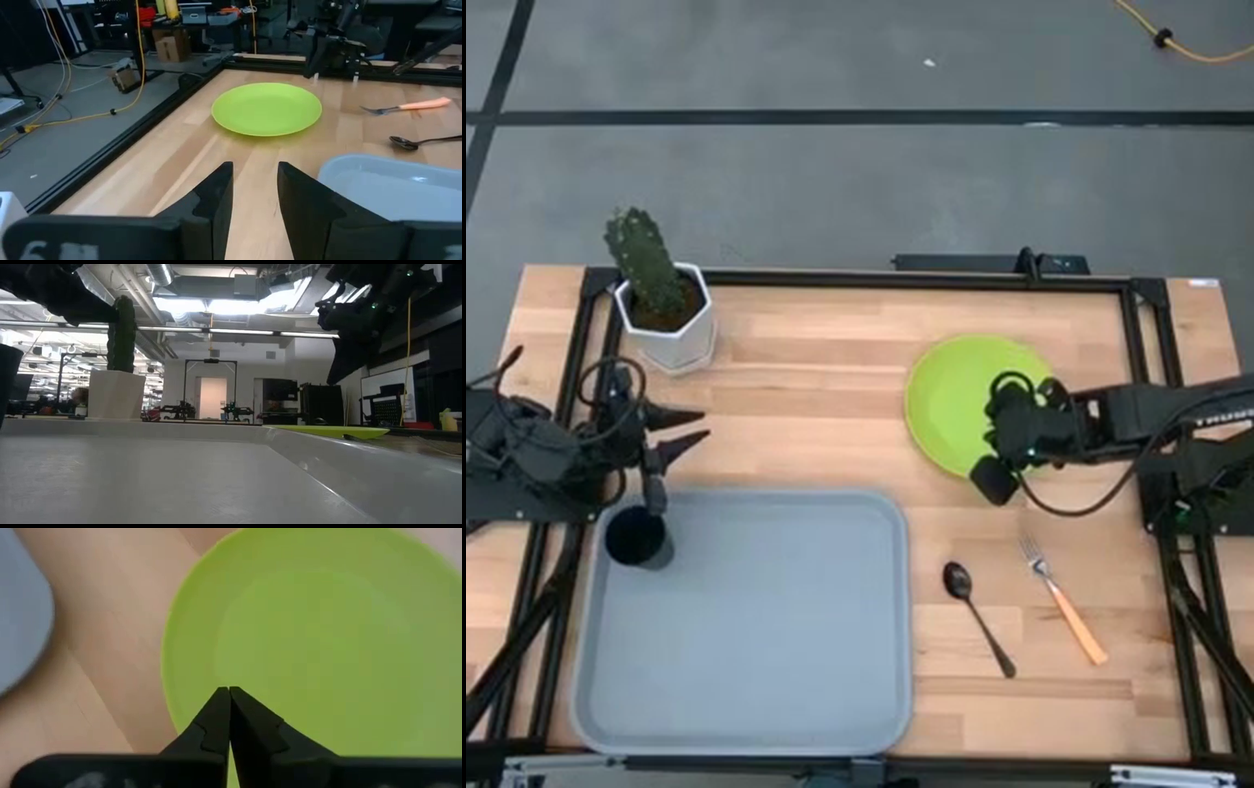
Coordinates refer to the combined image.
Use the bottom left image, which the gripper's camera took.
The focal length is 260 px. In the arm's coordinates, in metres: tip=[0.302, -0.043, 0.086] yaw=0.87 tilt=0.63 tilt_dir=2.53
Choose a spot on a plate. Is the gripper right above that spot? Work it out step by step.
Plate: at (325, 629)
Going straight down, the gripper lands at: (226, 711)
Offset right in the picture: about 0.084 m
Offset up in the picture: about 0.067 m
Picture right, in the arm's axes = (cos(yaw), sin(yaw)) = (cos(0.87), sin(0.87)) = (0.645, 0.764)
Picture up, in the arm's axes = (-sin(yaw), cos(yaw)) = (-0.764, 0.645)
Move = offset right * picture right + offset up * picture up = 0.084 * (0.645, 0.764) + 0.067 * (-0.764, 0.645) = (0.003, 0.107) m
Target = tip + move = (0.302, -0.043) + (0.003, 0.107) = (0.305, 0.064) m
Length of the move = sqrt(0.003^2 + 0.107^2) = 0.107 m
Lined up (within 0.02 m)? 0.107 >= 0.02, so no
